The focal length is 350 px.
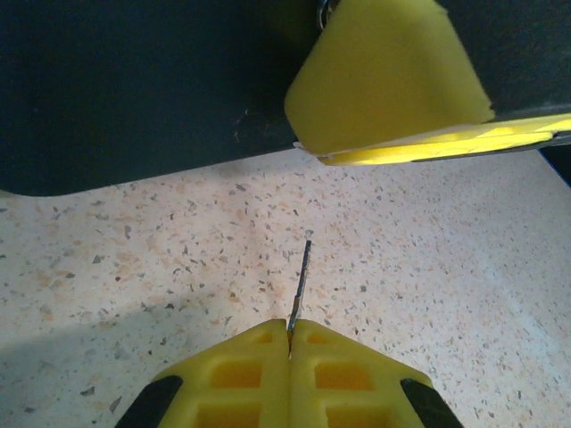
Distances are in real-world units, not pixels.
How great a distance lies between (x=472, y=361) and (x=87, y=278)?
0.183 meters

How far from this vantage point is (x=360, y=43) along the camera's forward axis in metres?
0.062

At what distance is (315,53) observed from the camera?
6.9 cm

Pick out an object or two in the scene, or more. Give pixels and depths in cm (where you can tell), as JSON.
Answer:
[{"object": "painted box", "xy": [134, 80], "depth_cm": 6.3}, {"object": "key", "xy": [301, 281]}, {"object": "speckled bench", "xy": [134, 250], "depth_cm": 11.5}]

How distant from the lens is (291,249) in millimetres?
153

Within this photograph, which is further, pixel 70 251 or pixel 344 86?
pixel 70 251

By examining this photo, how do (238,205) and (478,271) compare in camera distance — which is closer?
(238,205)

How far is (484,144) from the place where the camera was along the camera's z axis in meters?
0.090

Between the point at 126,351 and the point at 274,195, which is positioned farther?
the point at 274,195

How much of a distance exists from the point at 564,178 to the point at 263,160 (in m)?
0.634

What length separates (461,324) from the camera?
0.627 feet

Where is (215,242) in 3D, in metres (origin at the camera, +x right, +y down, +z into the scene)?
(-0.027, 0.011, 0.134)

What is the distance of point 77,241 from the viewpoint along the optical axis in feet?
0.351

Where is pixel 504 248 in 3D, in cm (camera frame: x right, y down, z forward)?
(17.6, 2.8, 27.6)

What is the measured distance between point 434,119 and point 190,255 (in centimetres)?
9.5

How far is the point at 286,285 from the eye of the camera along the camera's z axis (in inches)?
5.56

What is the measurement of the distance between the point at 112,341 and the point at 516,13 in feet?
0.383

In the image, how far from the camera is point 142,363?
0.099m
